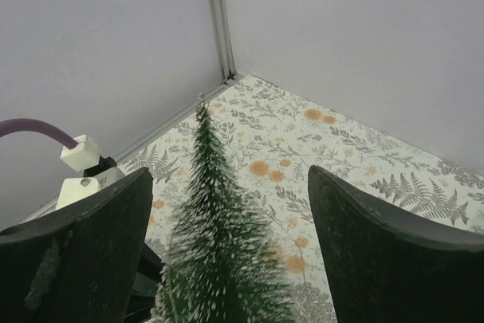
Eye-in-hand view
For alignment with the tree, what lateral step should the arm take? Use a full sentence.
The side-to-side move that centers the gripper on the tree is 0.003 m to the left.
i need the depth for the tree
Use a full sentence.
Looking through the camera, the tree is about 0.165 m away.
